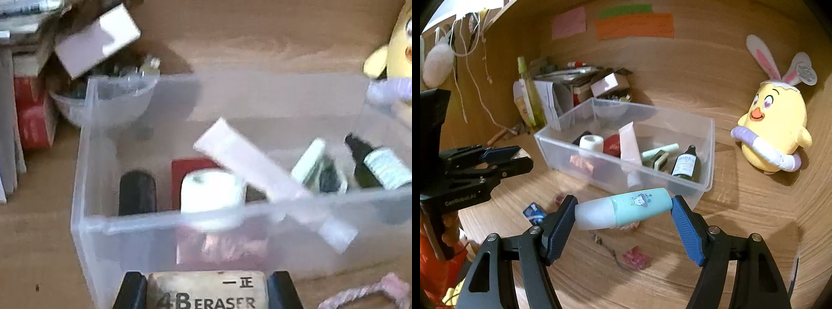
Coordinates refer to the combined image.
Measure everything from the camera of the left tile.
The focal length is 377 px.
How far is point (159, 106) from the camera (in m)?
0.303
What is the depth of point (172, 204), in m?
0.266
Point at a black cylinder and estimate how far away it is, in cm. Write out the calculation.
Position in the image: (138, 192)
Edges: (119, 193), (156, 191)
Size in pixels = sqrt((156 - 119)^2 + (193 - 191)^2) = 37 px
Physical size ≈ 2.6 cm
Distance from the camera = focal length * physical size / size in pixels = 377 * 2.6 / 37 = 26.5 cm
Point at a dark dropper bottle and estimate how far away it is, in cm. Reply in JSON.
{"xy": [383, 166], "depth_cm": 27.3}
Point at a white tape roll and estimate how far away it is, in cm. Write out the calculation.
Position in the image: (212, 190)
Edges: (180, 200), (244, 200)
Size in pixels = 244 - 180 = 64 px
Physical size ≈ 3.9 cm
Distance from the camera = focal length * physical size / size in pixels = 377 * 3.9 / 64 = 23.0 cm
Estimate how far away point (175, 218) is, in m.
0.170
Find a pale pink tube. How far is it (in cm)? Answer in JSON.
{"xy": [257, 166], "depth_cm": 28.2}
